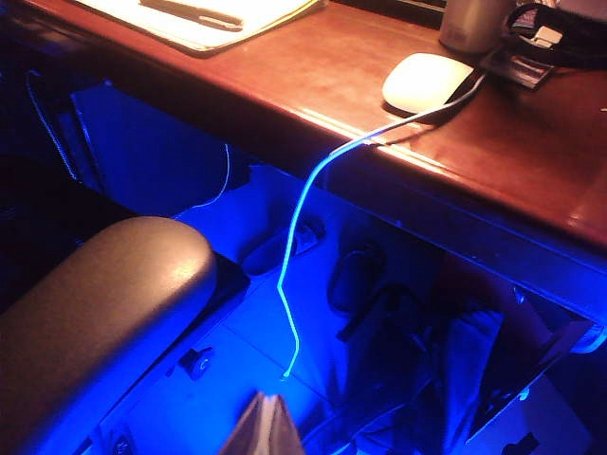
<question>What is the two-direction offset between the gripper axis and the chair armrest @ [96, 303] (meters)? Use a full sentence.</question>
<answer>To center the chair armrest @ [96, 303] on the tool axis, the gripper moves 0.128 meters left and 0.095 meters down.</answer>
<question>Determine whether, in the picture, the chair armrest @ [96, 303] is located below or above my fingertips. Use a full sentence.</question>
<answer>In the picture, the chair armrest @ [96, 303] is above the fingertips.</answer>
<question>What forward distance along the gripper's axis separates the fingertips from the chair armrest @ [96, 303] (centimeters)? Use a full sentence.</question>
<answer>The forward offset of the chair armrest @ [96, 303] from the gripper's fingertips along the tool axis is 15.0 centimeters.</answer>
